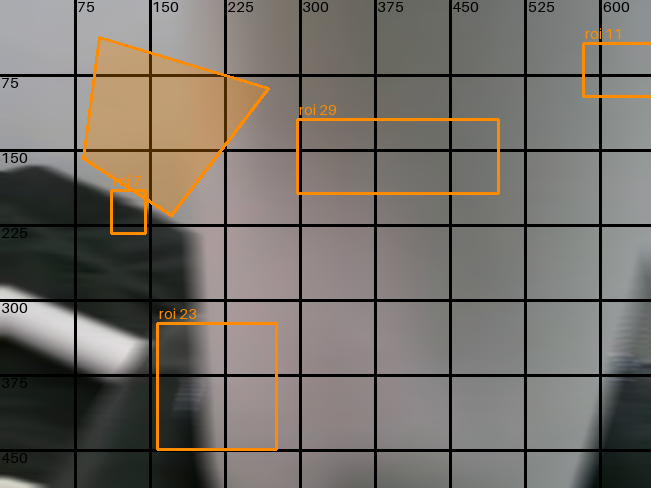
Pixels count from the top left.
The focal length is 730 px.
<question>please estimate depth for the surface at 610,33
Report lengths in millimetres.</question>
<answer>52 mm</answer>
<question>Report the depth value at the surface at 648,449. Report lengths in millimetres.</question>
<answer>62 mm</answer>
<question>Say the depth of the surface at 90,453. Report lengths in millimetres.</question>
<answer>61 mm</answer>
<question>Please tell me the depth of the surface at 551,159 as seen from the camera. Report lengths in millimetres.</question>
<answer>54 mm</answer>
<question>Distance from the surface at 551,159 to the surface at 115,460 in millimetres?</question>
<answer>42 mm</answer>
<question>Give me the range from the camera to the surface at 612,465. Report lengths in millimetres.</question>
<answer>62 mm</answer>
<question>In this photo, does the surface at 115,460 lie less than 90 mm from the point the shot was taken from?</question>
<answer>yep</answer>
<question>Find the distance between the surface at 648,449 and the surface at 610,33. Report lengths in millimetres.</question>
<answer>35 mm</answer>
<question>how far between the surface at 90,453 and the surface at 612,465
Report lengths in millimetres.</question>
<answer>45 mm</answer>
